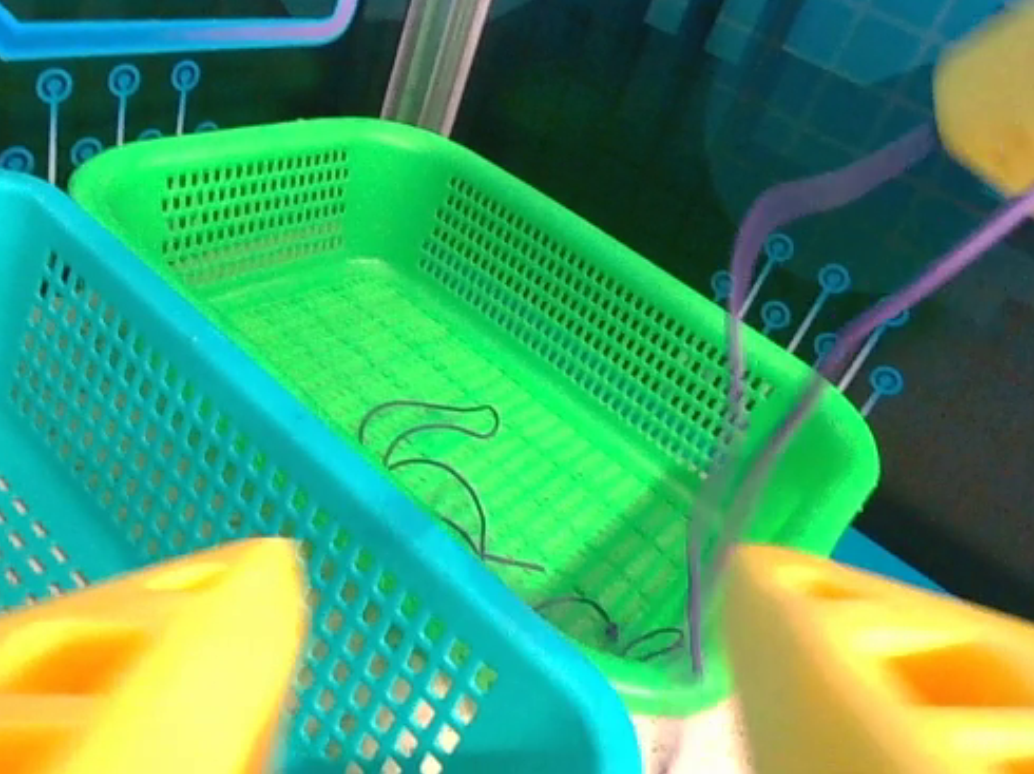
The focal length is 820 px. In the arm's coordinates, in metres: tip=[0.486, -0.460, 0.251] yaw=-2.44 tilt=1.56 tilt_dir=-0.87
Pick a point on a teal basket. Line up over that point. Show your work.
Teal basket: at (45, 431)
Going straight down, the gripper lands: below the image
Error right in the image ≈ -0.148 m
Error up in the image ≈ 0.209 m
Image right, in the arm's axes = (cos(yaw), sin(yaw)) = (cos(-2.44), sin(-2.44)) = (-0.764, -0.645)
Image up, in the arm's axes = (-sin(yaw), cos(yaw)) = (0.645, -0.764)
Move = error right · image right + error up · image up = -0.148 · (-0.764, -0.645) + 0.209 · (0.645, -0.764) = (0.248, -0.064) m
Goal = tip + move = (0.486, -0.460) + (0.248, -0.064) = (0.734, -0.524) m
Length of the move = √(0.248² + (-0.064)²) = 0.256 m
Lined up already (within 0.02 m)? 0.256 ≥ 0.02, so no
